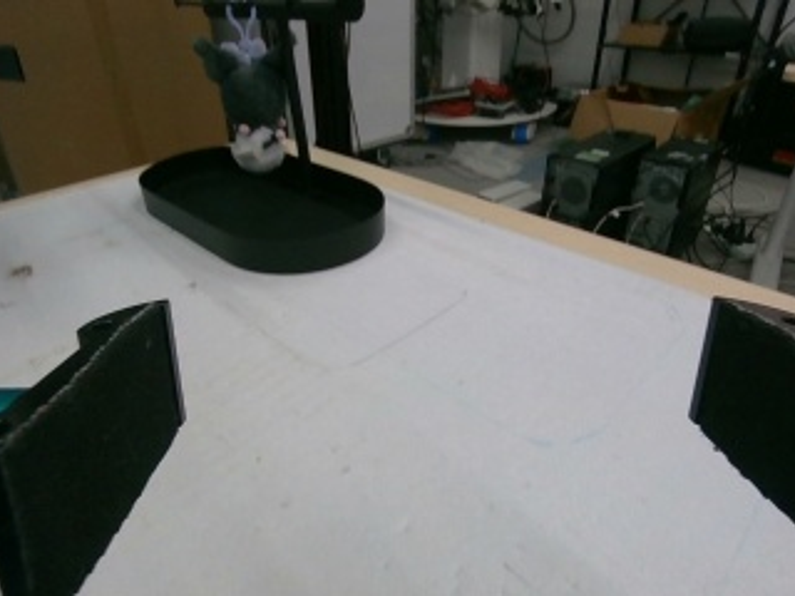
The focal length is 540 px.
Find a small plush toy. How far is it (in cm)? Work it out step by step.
Location: (244, 68)
Edge pixels: (222, 97), (281, 76)
Apparent size = sqrt((281 - 222)^2 + (97 - 76)^2) = 63 px
Real size: about 5.8 cm
Depth = focal length * real size / apparent size = 540 * 5.8 / 63 = 49.7 cm
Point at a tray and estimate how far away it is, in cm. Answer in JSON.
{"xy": [291, 219], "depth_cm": 51.8}
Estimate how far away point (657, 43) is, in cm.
260.9
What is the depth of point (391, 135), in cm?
266.3
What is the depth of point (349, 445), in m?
0.276
